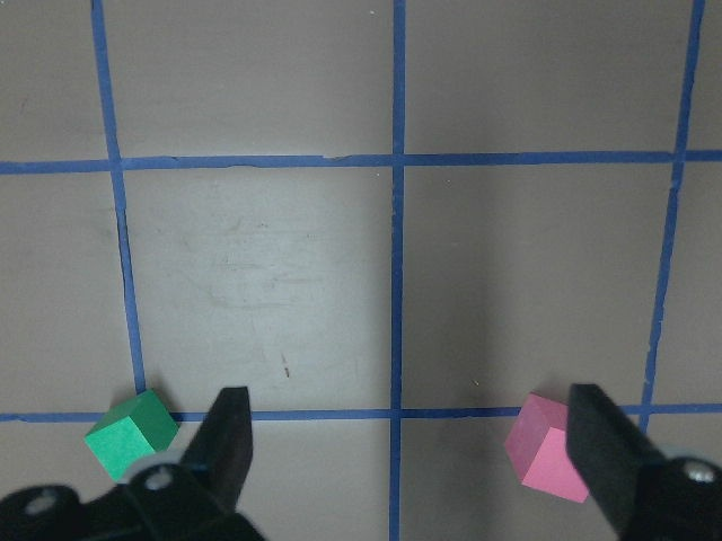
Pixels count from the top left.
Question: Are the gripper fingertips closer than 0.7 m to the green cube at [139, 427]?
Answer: Yes

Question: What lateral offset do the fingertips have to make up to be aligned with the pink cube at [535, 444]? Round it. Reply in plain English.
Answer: 0.13 m right to line up with the pink cube at [535, 444].

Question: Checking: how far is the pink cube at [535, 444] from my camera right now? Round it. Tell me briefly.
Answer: Close to 0.46 m.

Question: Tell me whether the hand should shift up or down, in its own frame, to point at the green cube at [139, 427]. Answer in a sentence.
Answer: In the gripper's own frame, the vertical direction toward the green cube at [139, 427] is down.

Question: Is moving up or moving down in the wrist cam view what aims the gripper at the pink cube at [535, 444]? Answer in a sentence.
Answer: Camera frame says down.

